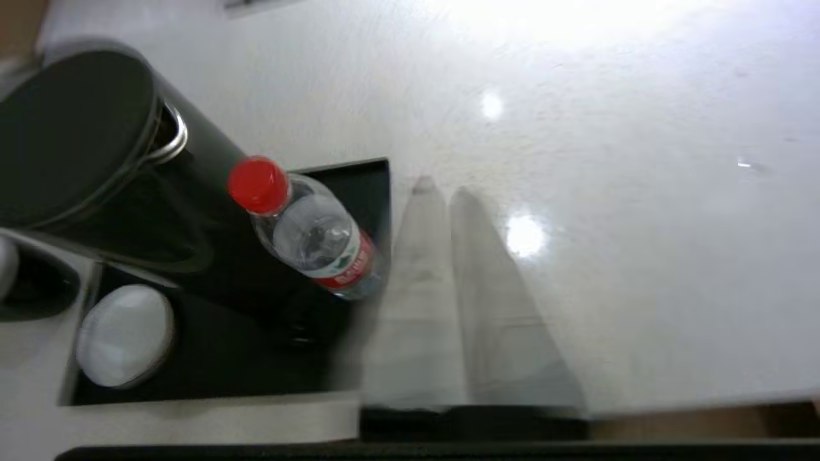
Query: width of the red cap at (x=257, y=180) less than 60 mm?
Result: Yes.
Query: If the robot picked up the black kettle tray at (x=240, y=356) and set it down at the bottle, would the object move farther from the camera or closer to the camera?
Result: Closer.
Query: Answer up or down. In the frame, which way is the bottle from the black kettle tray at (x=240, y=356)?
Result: Up.
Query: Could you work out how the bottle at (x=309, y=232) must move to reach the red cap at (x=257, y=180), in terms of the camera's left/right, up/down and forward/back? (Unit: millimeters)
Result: 18 mm to the left, 31 mm up, 47 mm back.
